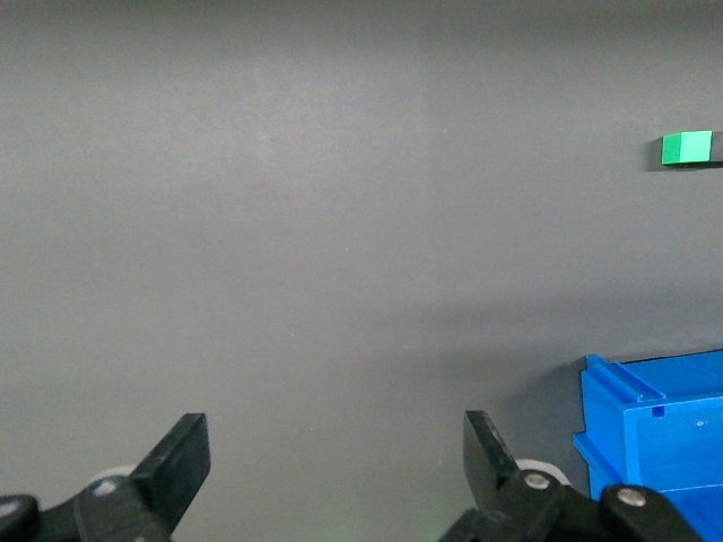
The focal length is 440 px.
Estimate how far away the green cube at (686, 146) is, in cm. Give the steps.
Real size ≈ 3.6 cm
Edges: (686, 132), (688, 162)
Size in pixels = √((688 − 686)² + (162 − 132)²) = 30 px
Depth = focal length × real size / size in pixels = 440 × 3.6 / 30 = 52.8 cm
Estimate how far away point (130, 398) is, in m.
0.64
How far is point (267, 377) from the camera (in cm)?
62.2
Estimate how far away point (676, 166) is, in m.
0.55
